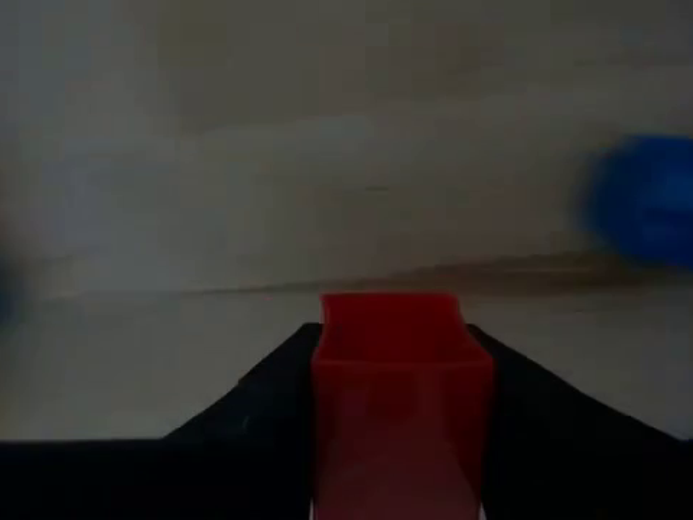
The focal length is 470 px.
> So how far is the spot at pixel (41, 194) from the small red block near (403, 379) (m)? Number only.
0.139
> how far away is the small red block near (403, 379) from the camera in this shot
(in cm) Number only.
7.7
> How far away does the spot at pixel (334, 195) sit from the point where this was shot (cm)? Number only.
13.2
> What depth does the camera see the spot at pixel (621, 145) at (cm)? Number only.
11.4
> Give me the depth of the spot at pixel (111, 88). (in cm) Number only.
13.7
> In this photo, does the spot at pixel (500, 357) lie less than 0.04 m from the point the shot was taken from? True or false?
false
